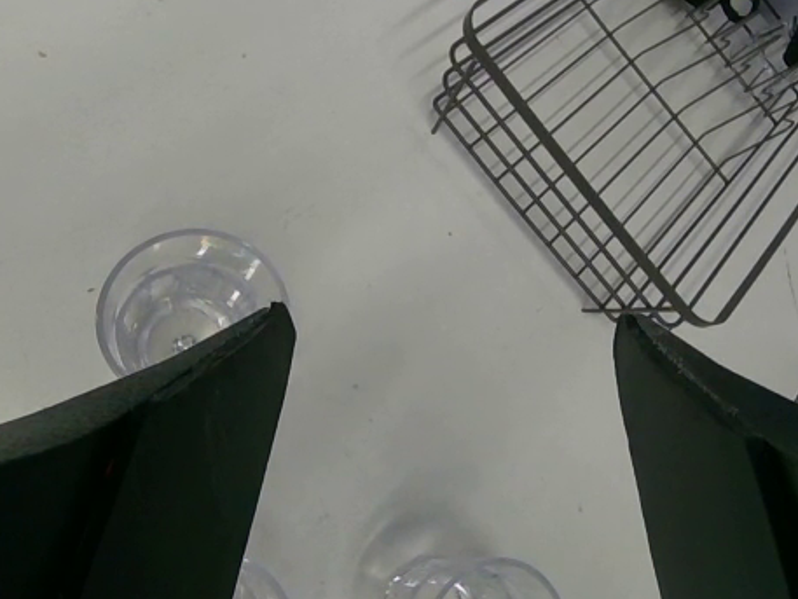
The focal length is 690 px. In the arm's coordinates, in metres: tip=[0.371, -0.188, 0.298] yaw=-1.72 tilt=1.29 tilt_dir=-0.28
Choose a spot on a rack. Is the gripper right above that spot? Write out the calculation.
Rack: pixel (620, 170)
Spot straight below the gripper: (253, 437)
Offset right in the picture ≈ 0.265 m
Offset up in the picture ≈ 0.231 m
Picture right, in the arm's axes = (cos(yaw), sin(yaw)) = (cos(-1.72), sin(-1.72)) = (-0.149, -0.989)
Picture up, in the arm's axes = (-sin(yaw), cos(yaw)) = (0.989, -0.149)
Move = offset right · picture right + offset up · picture up = 0.265 · (-0.149, -0.989) + 0.231 · (0.989, -0.149) = (0.189, -0.297) m
Target = tip + move = (0.371, -0.188) + (0.189, -0.297) = (0.560, -0.485) m
Distance to move = √(0.189² + (-0.297)²) = 0.352 m
Lined up (within 0.02 m)? 0.352 ≥ 0.02, so no
